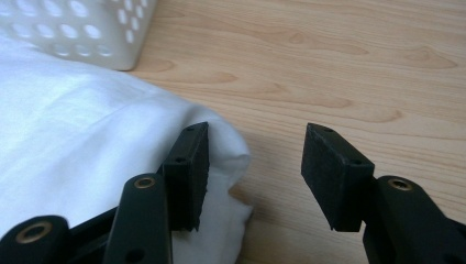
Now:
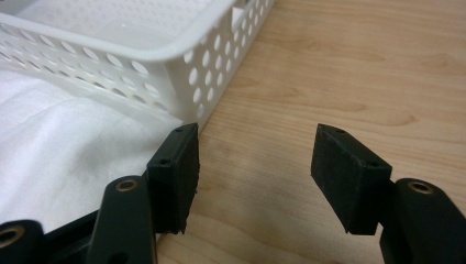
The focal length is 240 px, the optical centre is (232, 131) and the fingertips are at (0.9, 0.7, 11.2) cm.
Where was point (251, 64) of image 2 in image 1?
[229, 58]
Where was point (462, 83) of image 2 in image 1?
[444, 76]
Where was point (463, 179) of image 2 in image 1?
[452, 177]
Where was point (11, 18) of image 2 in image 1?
out of view
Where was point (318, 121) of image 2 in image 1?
[303, 119]
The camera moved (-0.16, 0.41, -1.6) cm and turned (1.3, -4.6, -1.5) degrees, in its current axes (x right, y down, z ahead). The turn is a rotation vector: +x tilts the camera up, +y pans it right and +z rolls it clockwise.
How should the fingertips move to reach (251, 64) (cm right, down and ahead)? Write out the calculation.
In image 1: (229, 58)
Lens distortion: small
Without the rotation = (229, 58) rotated by (-1.3, 4.6, 1.5) degrees = (250, 64)
Parallax in x = 250 - 251 = -1 px, too small to triangulate
Depth ≈ 20.8 cm
Right of the camera = (x - centre x) * depth / focal length = (251 - 232) * 20.8 / 240 = 1.6 cm
Down from the camera = (y - centre y) * depth / focal length = (64 - 131) * 20.8 / 240 = -5.8 cm
From the fingertips = (right, down, depth) - fingertips = (1.6, -5.8, 20.8) - (0.9, 0.7, 11.2) = (0.7, -6.5, 9.6) cm
Between the fingers? no
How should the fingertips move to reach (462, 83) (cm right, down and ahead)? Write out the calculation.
In image 1: (444, 76)
Lens distortion: small
Without the rotation = (444, 76) rotated by (-1.3, 4.6, 1.5) degrees = (481, 84)
Parallax in x = 481 - 462 = 19 px
Pixels from centre = 481 - 232 = 249 px
Depth = (focal length * move right - pixels from centre * move ahead) / parallax = (240 * (-0.16) - 249 * (-1.6)) / 19 = (-38.4 - (-398.4)) / 19 = 360 / 19 = 18.9 cm
Right of the camera = (x - centre x) * depth / focal length = (462 - 232) * 18.9 / 240 = 18.1 cm
Down from the camera = (y - centre y) * depth / focal length = (83 - 131) * 18.9 / 240 = -3.8 cm
From the fingertips = (right, down, depth) - fingertips = (18.1, -3.8, 18.9) - (0.9, 0.7, 11.2) = (17.2, -4.5, 7.7) cm
Between the fingers? no
